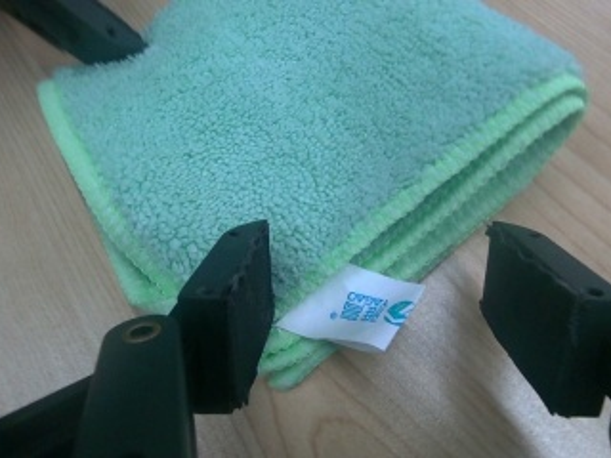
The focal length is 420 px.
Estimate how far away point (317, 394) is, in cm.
10.5
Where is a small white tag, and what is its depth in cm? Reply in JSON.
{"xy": [354, 313], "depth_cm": 9.3}
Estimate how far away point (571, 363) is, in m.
0.068
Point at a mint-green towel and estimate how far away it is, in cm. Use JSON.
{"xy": [356, 121], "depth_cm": 9.7}
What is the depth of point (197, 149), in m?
0.109
